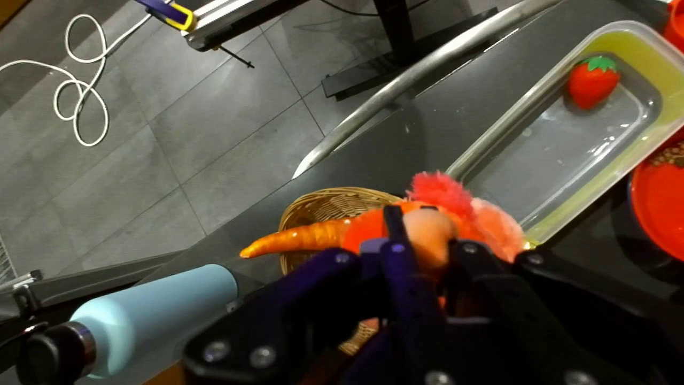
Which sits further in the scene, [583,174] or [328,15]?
[328,15]

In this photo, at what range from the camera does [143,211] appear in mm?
1629

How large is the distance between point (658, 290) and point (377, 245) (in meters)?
0.398

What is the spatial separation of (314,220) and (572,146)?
29.4cm

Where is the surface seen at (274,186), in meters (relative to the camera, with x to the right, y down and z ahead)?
(-0.254, -0.021, 1.471)

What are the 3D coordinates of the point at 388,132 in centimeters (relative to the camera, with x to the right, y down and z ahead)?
(5.7, -7.3, 48.2)

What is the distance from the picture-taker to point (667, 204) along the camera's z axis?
38.6 centimetres

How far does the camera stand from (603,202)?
40.8cm

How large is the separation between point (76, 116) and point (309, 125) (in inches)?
42.74

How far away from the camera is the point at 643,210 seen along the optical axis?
379 millimetres

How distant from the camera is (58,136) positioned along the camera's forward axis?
175.2cm

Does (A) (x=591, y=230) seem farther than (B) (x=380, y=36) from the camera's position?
No

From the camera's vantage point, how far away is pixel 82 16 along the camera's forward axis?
1.711 metres

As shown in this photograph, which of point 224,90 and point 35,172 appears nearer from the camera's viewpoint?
point 224,90

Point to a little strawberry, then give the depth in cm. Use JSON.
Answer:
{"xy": [593, 82], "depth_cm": 38.0}

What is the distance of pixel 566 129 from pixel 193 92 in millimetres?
1458

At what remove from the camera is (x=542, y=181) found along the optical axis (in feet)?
1.396

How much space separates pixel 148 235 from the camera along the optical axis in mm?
1620
